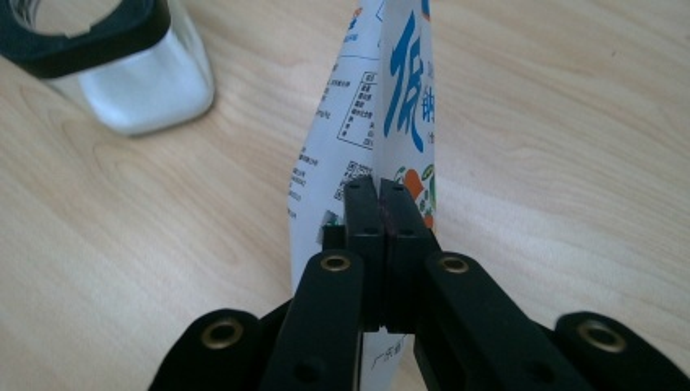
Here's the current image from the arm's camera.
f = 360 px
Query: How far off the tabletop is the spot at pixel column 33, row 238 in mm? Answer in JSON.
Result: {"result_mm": 0}
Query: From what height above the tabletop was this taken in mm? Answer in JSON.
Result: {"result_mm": 207}
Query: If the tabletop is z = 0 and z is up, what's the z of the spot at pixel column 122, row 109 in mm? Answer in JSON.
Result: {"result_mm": 26}
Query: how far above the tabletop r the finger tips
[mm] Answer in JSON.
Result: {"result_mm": 97}
